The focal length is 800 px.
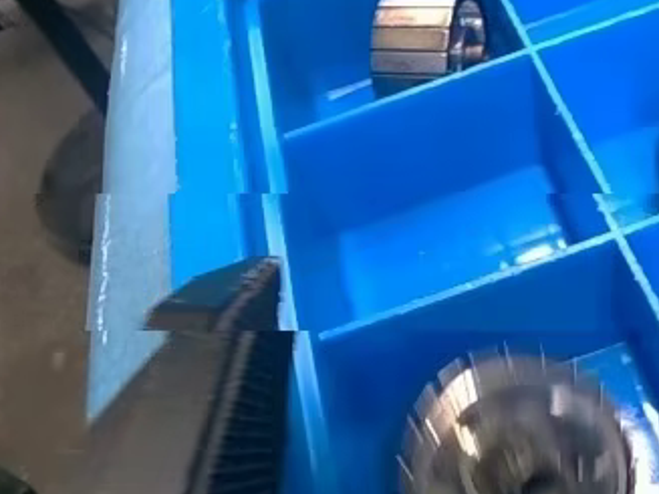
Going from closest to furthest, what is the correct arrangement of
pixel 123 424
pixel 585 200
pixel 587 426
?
pixel 123 424, pixel 587 426, pixel 585 200

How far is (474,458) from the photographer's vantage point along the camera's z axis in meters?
0.14

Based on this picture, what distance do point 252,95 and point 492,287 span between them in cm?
6.8

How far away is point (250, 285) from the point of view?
0.10m

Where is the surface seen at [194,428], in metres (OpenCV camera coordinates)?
(-0.011, 0.015, 0.071)

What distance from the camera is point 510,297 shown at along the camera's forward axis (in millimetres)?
141

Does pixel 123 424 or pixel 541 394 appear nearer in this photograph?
pixel 123 424

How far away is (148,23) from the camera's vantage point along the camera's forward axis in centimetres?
31.4

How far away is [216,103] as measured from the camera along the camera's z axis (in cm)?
15.9

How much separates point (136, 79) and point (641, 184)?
0.626ft

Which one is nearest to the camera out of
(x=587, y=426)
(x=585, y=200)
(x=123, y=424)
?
(x=123, y=424)

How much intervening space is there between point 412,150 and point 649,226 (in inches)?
2.37

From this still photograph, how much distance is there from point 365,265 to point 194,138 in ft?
0.18

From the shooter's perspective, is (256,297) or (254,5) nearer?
(256,297)

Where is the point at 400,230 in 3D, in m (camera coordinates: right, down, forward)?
(0.017, -0.004, 0.192)

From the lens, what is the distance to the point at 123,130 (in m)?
0.28

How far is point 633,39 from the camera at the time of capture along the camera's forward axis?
166 millimetres

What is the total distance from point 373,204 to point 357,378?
55mm

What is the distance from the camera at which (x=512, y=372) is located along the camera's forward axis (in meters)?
0.14

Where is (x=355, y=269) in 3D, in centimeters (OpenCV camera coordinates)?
(0.6, 0.5, 18.9)

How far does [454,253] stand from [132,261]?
0.10m

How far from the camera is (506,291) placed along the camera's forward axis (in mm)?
140
